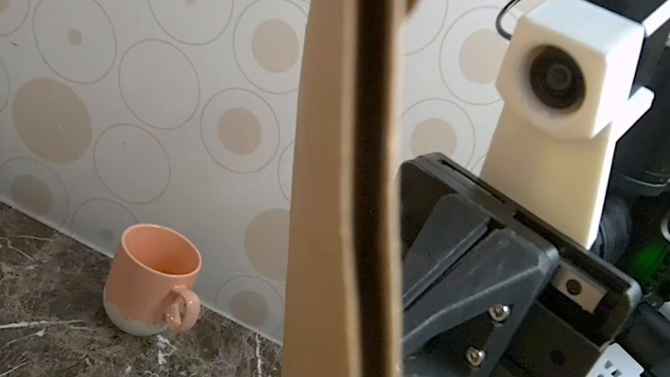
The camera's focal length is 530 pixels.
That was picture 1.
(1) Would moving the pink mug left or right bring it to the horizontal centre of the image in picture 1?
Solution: right
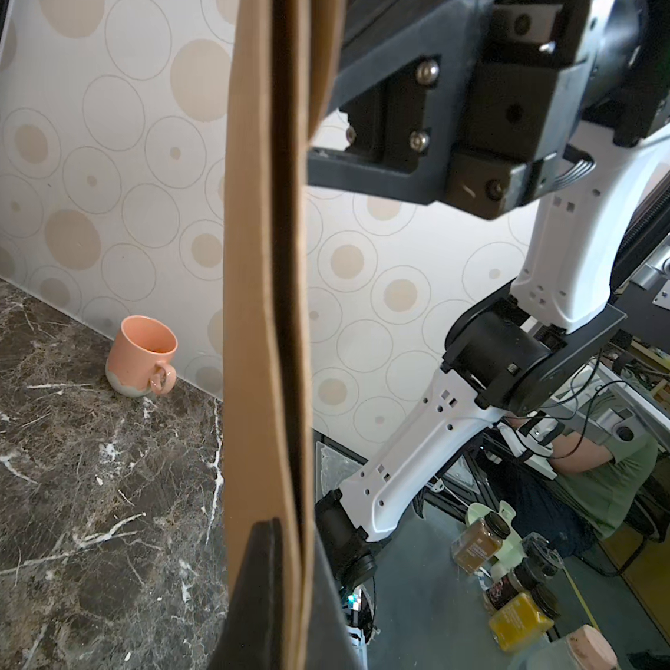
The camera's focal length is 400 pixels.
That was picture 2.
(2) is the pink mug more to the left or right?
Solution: left
